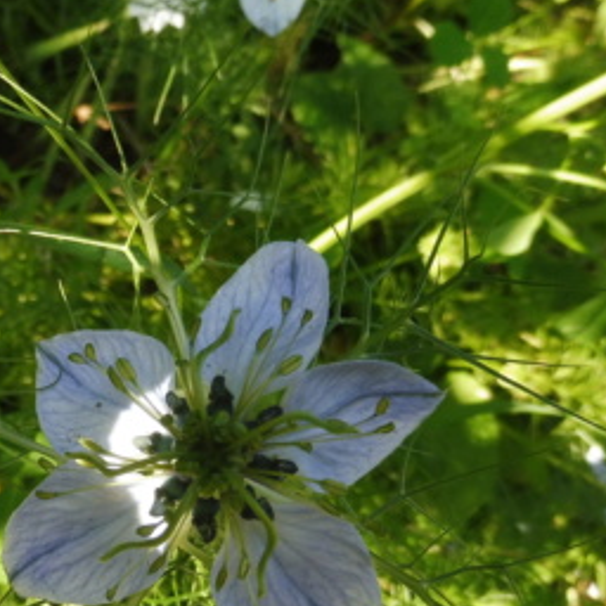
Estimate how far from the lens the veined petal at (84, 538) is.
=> 133 mm
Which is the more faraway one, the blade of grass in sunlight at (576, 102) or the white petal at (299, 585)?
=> the blade of grass in sunlight
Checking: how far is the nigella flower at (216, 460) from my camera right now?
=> 133 mm
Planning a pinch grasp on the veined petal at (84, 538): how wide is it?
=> 14 mm
